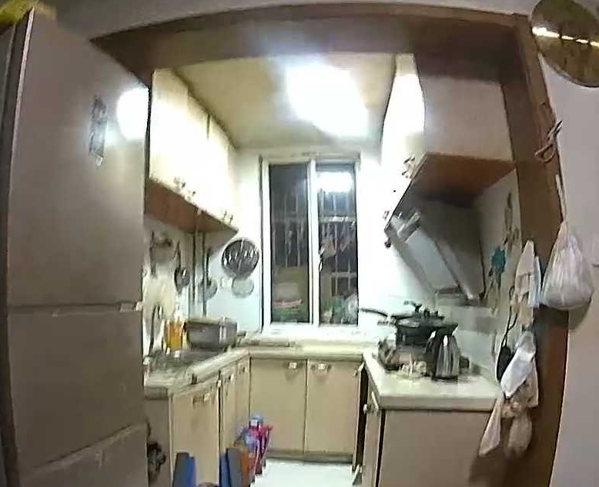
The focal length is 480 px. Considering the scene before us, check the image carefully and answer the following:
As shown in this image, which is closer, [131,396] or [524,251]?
[131,396]

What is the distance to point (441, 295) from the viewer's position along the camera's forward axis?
2809 mm

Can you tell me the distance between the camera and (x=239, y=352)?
300.6 centimetres

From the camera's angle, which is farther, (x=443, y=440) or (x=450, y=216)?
(x=450, y=216)

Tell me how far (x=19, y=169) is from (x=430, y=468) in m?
1.62

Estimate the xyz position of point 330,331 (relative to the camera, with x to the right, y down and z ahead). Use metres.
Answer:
(0.242, 0.661, 3.556)

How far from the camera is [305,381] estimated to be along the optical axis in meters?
3.07

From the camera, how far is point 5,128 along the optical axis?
846 millimetres

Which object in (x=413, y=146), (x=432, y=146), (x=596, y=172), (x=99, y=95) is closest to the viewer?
(x=99, y=95)

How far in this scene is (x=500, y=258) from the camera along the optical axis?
1991 mm

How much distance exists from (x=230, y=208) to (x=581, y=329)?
263.1 centimetres

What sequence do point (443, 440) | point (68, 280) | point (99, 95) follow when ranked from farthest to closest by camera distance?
point (443, 440), point (99, 95), point (68, 280)

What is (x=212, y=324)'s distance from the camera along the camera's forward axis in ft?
9.91

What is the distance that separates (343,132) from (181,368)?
7.021 feet

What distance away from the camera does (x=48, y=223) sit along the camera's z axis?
0.93 m

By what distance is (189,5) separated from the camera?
157.8 cm

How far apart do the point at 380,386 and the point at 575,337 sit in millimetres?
807

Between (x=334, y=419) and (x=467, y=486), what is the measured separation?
5.080ft

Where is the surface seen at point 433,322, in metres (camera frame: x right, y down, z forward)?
(0.648, 0.348, 2.179)

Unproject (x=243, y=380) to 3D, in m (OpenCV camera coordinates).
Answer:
(-0.350, 0.870, 2.914)

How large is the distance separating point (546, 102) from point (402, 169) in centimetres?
93.2

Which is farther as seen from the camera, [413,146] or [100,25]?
[413,146]

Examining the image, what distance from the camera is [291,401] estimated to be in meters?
3.06
